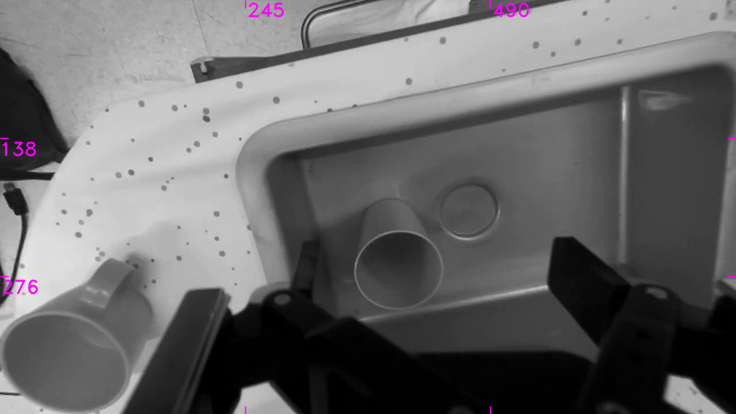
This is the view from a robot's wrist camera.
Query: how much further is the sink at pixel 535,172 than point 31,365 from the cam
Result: 2.5 inches.
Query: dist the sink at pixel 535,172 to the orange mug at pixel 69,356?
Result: 11.2 inches.
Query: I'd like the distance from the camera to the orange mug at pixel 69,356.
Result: 8.7 inches.
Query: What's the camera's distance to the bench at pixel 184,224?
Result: 8.7 inches.
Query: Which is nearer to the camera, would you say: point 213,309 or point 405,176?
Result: Point 213,309.
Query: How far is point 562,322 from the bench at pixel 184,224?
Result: 9.2 inches.
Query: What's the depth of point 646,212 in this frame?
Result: 9.8 inches.
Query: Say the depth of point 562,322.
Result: 10.5 inches.
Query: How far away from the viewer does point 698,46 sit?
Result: 7.2 inches.
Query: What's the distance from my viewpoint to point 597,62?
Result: 7.4 inches.
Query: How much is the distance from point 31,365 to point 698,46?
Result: 13.4 inches.
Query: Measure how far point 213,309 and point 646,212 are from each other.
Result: 9.8 inches.
